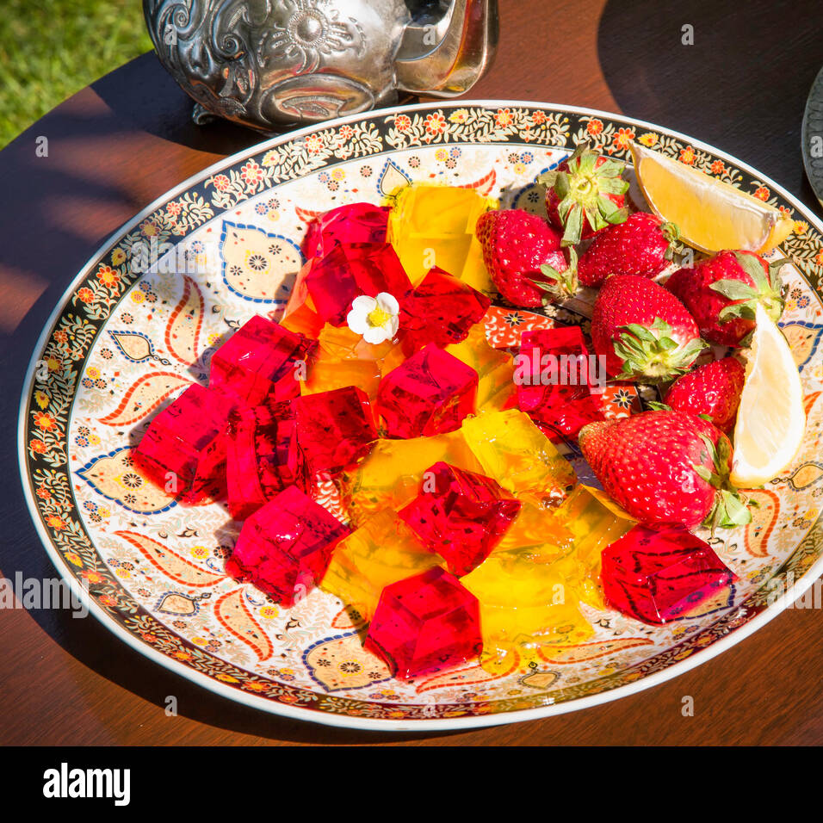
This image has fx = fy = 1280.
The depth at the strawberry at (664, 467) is 0.384 meters.
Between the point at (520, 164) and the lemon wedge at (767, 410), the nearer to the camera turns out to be the lemon wedge at (767, 410).
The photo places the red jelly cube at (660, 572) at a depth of 0.381 meters.
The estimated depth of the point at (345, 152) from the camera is 0.475 meters.
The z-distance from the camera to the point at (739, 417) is 0.406 meters.
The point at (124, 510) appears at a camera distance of 0.403 meters.
